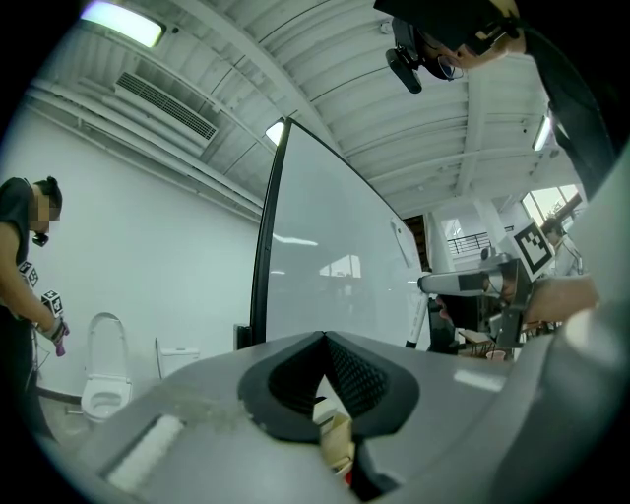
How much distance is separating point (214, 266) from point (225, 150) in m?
1.486

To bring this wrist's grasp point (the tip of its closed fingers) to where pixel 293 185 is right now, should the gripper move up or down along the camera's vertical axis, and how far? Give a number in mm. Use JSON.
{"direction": "up", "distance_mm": 201}

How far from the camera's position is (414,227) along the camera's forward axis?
2826mm

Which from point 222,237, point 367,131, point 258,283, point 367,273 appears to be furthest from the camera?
point 222,237

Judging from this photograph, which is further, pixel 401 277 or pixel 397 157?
pixel 397 157

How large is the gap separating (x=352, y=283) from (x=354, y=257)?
75mm

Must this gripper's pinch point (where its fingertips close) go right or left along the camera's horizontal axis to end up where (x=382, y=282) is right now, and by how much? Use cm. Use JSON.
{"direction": "right", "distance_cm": 20.7}

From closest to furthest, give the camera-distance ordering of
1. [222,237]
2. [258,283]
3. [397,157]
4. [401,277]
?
1. [258,283]
2. [401,277]
3. [397,157]
4. [222,237]

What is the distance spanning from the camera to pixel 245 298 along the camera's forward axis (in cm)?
189.9

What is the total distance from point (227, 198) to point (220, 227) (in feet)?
1.435

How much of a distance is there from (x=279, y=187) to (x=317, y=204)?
0.338 ft

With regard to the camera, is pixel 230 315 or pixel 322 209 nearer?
pixel 322 209

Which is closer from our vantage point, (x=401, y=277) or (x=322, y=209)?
(x=322, y=209)

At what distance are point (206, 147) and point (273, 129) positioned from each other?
91.1 cm

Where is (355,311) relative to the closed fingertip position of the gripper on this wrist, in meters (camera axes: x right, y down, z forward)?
(0.081, 0.085, 0.226)

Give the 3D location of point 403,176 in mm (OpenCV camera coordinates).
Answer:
(1209, -1107, 1813)

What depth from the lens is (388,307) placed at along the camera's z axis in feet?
1.504

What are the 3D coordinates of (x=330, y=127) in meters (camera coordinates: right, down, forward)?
(0.125, -1.347, 1.293)

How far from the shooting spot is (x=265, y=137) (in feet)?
4.426

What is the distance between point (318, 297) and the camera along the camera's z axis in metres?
0.270

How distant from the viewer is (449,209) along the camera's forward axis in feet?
6.821

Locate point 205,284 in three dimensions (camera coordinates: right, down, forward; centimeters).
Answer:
(-140.1, 38.5, 155.8)

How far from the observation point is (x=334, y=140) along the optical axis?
1381mm

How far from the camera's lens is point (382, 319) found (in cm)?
41.5

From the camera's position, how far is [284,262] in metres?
0.239

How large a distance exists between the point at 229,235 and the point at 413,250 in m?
2.216

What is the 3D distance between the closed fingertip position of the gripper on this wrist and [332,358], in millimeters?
28
